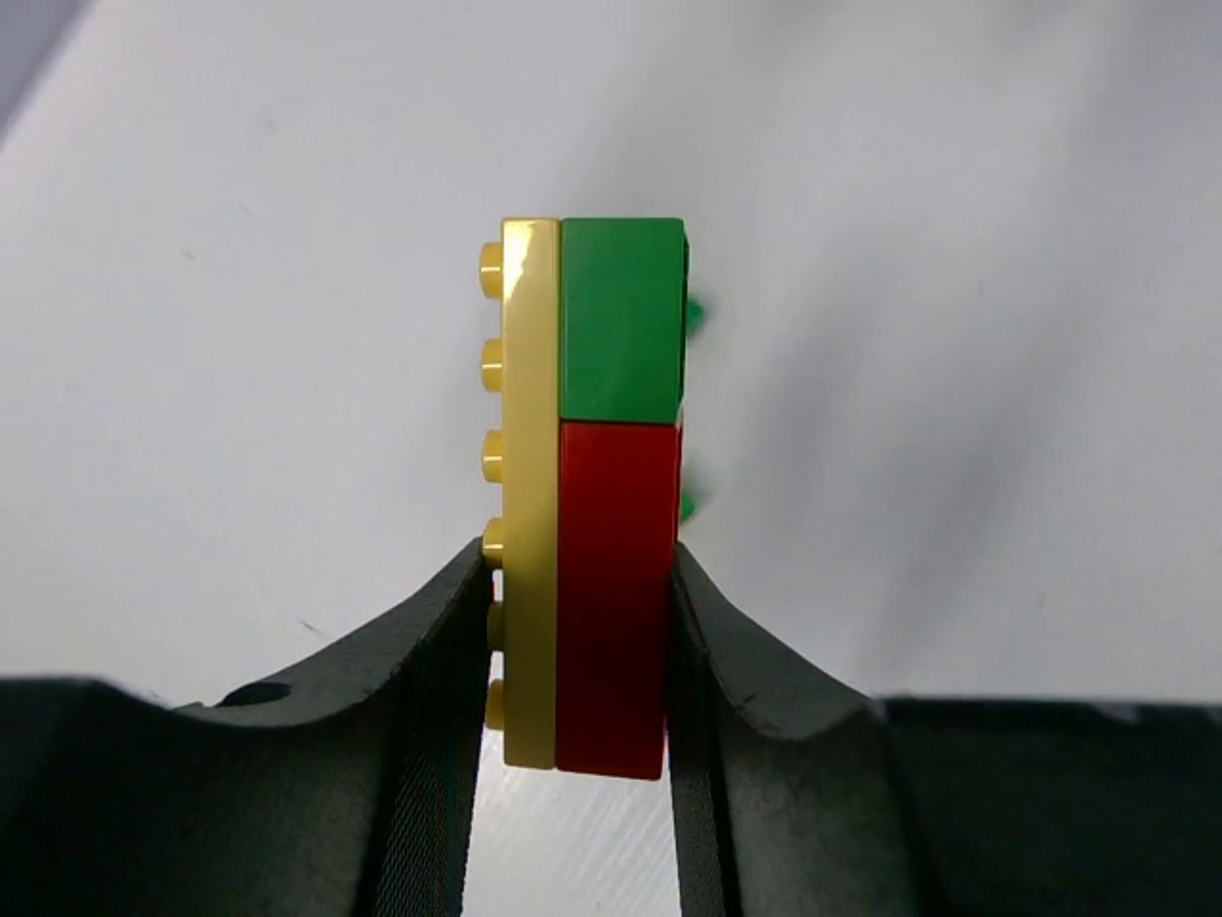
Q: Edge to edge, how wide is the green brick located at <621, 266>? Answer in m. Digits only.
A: 0.019
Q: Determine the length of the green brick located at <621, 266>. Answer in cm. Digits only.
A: 3.2
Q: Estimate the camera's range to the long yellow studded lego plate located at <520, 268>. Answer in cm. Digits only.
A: 11.8
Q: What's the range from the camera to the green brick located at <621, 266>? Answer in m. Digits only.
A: 0.118
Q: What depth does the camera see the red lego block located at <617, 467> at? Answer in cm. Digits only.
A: 12.4
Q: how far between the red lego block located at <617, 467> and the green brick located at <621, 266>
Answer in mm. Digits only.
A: 32
